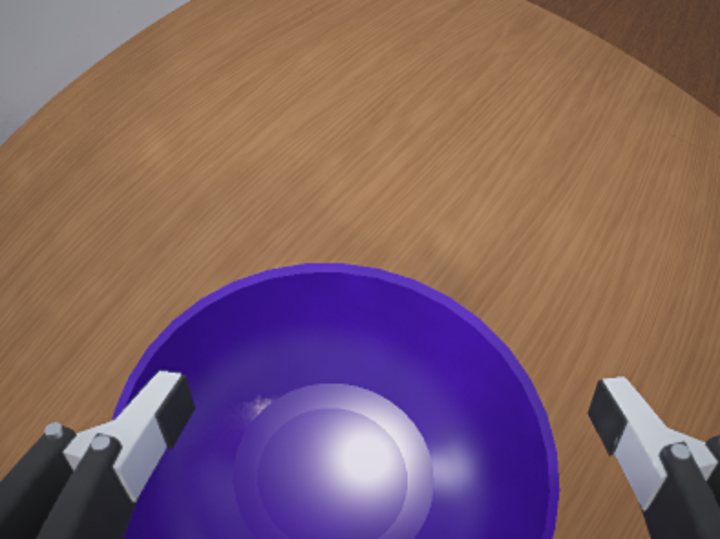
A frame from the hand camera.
the bowl at <342, 481> camera distance ... 12.9 cm
measured depth of point <284, 386> ... 14.1 cm
point <386, 311> depth (from camera) ... 13.0 cm
point <549, 183> camera distance ... 18.1 cm
